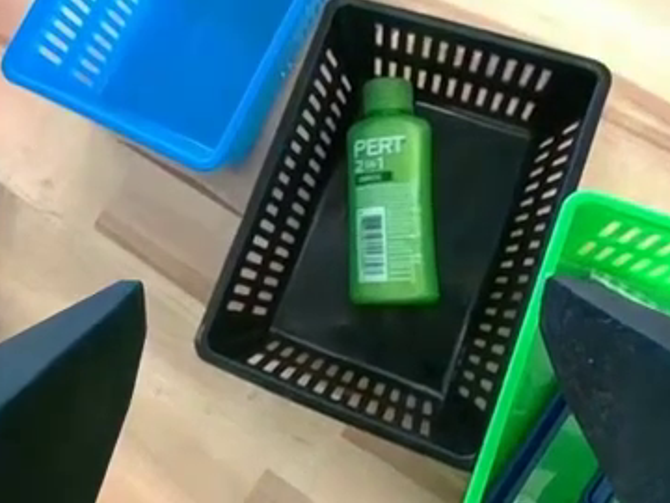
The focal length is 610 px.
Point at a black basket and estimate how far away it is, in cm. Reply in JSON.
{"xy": [499, 222], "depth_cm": 26.9}
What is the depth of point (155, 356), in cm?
28.3
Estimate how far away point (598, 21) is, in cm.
28.0
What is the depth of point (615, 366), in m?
0.09
